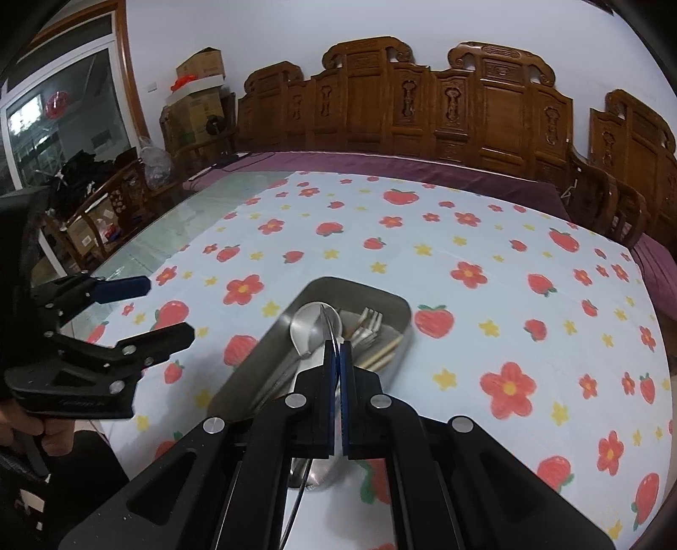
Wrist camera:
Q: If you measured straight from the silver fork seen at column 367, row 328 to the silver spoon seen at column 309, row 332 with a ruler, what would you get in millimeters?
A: 66 mm
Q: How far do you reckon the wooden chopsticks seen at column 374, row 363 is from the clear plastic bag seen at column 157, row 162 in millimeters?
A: 1970 mm
